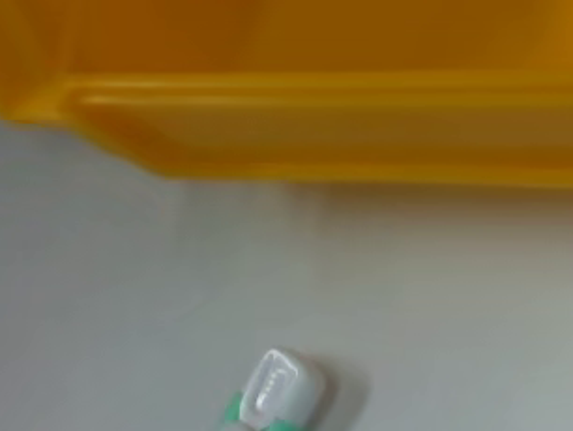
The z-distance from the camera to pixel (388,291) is 242 millimeters.
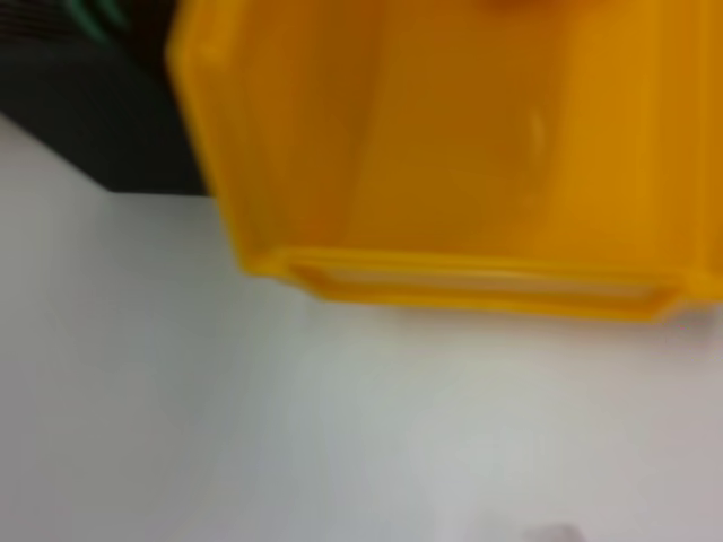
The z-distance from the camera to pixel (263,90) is 187 millimeters.
